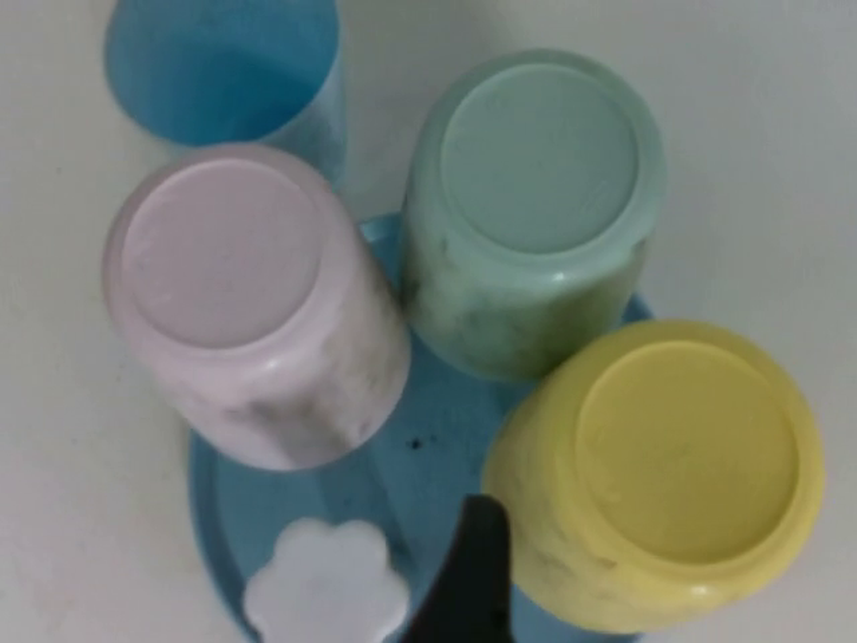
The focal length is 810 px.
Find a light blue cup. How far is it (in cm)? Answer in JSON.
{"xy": [206, 73], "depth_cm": 32.1}
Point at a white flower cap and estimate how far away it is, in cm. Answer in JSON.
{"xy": [328, 588], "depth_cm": 16.8}
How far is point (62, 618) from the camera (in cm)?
30.8
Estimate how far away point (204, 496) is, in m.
0.309
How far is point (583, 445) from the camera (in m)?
0.174
